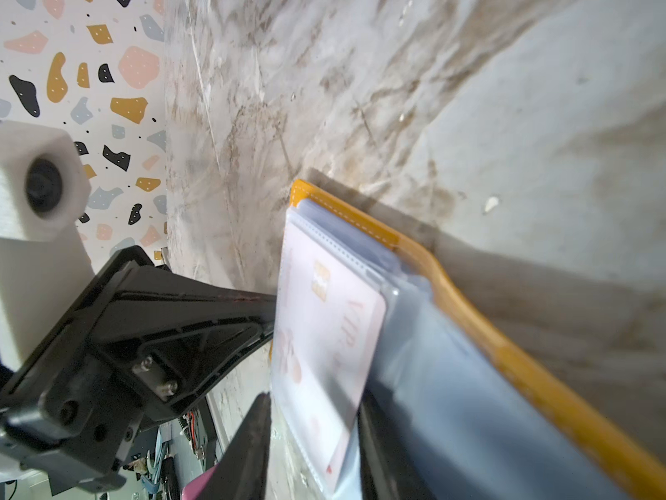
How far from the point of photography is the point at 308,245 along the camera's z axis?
99mm

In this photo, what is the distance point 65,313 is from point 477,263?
16.7cm

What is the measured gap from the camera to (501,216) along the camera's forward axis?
0.217 feet

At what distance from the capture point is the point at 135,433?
0.135 m

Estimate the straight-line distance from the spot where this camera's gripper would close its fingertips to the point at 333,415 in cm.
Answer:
0.9

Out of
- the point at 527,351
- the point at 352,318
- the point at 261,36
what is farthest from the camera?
the point at 261,36

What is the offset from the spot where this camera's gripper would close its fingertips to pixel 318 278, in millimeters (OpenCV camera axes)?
(3, -40, 2)

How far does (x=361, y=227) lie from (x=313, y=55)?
7.6cm

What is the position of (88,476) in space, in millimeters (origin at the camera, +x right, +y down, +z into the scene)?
(-102, 88, 110)

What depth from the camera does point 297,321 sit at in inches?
4.31

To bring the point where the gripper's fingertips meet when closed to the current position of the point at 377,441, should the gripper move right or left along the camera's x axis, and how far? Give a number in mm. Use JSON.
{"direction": "right", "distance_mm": 19}

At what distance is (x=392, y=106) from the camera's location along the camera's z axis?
0.088 m

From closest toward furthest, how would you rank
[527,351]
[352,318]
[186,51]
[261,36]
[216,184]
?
1. [527,351]
2. [352,318]
3. [261,36]
4. [216,184]
5. [186,51]

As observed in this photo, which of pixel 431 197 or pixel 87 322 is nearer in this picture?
pixel 431 197

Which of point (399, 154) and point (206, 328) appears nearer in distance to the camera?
point (399, 154)

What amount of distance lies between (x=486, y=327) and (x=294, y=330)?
69 mm

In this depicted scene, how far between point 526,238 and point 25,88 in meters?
0.623

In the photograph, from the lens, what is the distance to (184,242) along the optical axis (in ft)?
1.215

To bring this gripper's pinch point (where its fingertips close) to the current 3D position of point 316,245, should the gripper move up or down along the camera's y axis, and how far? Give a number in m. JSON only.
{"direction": "up", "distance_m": 0.051}

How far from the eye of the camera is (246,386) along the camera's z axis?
0.692 ft

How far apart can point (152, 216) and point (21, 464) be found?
52.2cm

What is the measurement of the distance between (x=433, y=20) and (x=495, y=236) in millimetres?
56

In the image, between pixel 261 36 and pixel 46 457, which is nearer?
pixel 46 457

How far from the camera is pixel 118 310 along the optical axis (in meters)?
0.120

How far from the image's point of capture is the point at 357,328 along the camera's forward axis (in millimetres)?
85

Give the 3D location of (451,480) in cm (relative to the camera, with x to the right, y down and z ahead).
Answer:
(2.8, 5.2, 7.1)

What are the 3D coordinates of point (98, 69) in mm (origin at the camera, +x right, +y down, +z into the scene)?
(-369, -266, 411)
